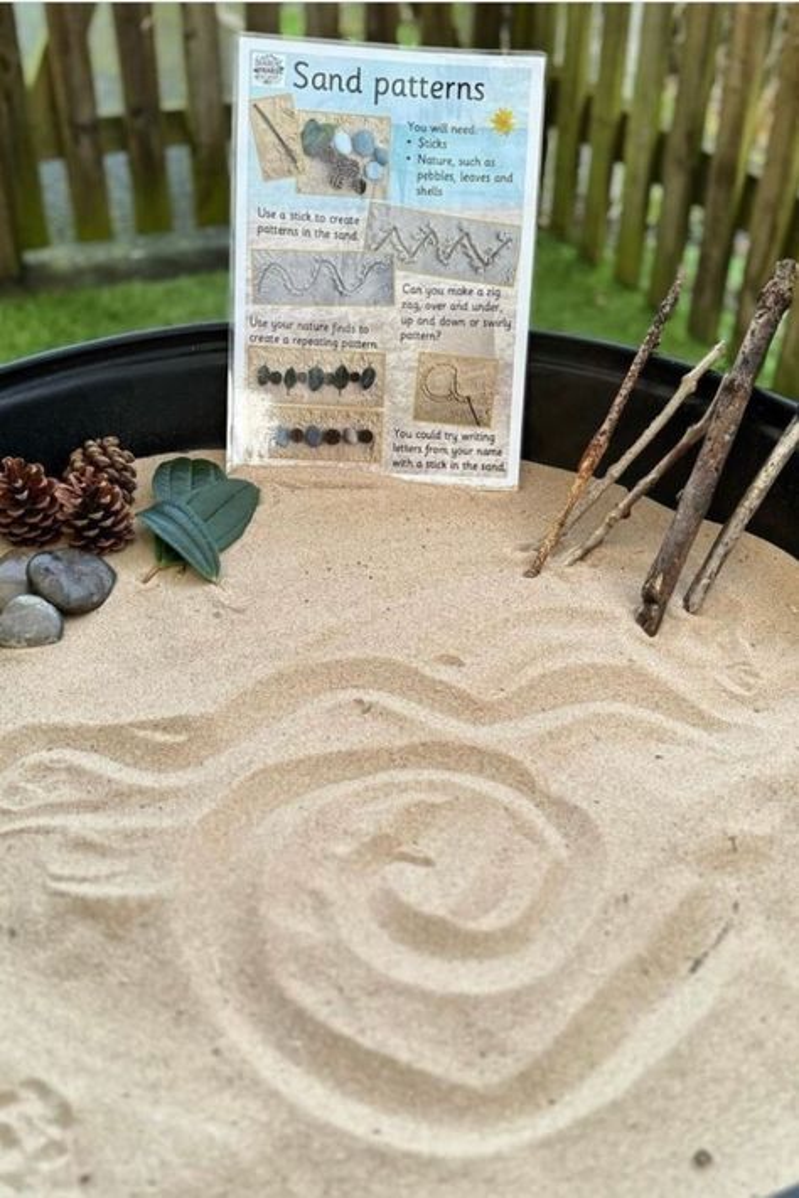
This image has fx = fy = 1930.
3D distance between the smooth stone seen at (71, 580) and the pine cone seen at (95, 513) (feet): 0.2
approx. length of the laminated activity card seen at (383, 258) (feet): 1.0
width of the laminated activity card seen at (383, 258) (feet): 0.7
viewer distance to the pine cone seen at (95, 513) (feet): 4.2
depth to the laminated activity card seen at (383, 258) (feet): 4.4
